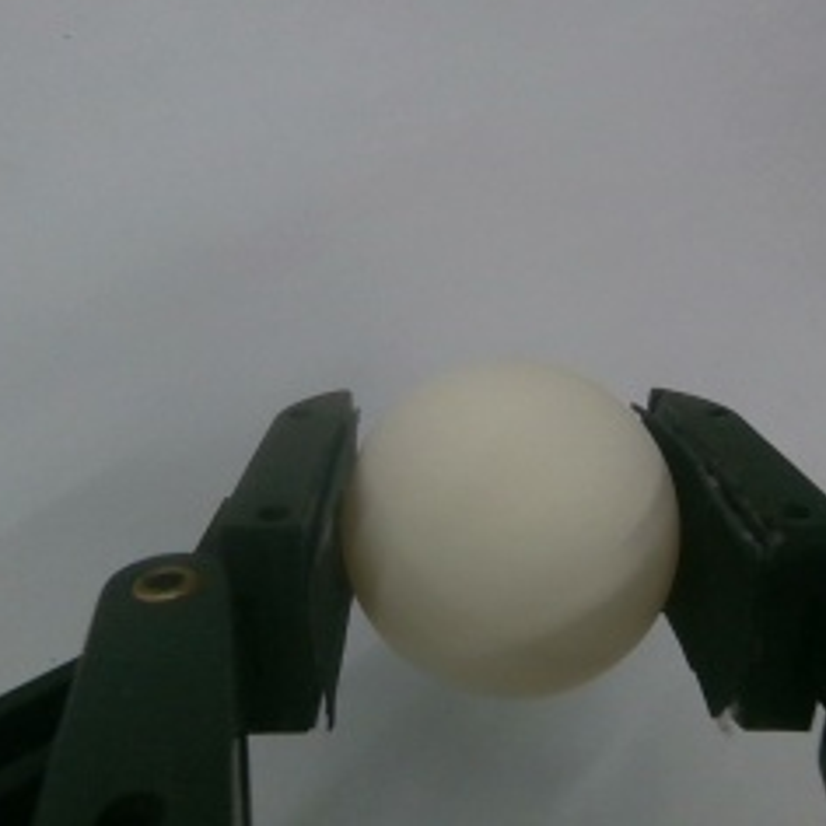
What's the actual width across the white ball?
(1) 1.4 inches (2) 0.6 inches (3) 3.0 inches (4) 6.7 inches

1

